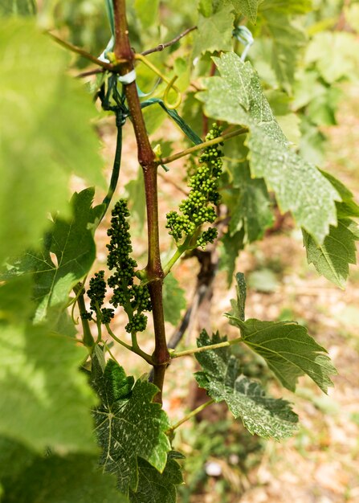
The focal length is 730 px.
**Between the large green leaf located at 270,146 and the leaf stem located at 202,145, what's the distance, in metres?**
approx. 0.054 m

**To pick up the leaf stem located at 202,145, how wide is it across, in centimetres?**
approx. 0.3 cm

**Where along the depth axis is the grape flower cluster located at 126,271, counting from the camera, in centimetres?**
approx. 51.9 cm

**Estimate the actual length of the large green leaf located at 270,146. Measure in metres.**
approx. 0.135 m

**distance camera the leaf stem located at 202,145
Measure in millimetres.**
approx. 499 mm

